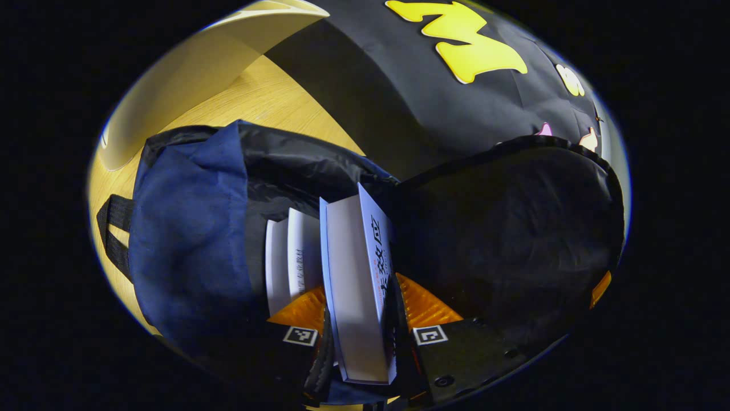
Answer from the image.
How much distance separates the camera from the blue cover at x=353, y=268? Give it in cm. Just the number.
Answer:
10.3
For this photo, is the point at x=307, y=101 or the point at x=237, y=297 closer to the camera?
Answer:
point at x=237, y=297
How far from the camera would you say the point at x=333, y=326 is? Give it in cm. Just the number.
Answer:
8.6
How far back from the lens is the point at x=240, y=93? Give it in cm. Just the number.
Answer:
16.9
Is the point at x=274, y=175 in front of the point at x=384, y=289, as seen from the camera? (Y/N)
Answer:
N.
Find the depth of the point at x=340, y=76. Give it in cm. Just the number.
Answer:
30.3
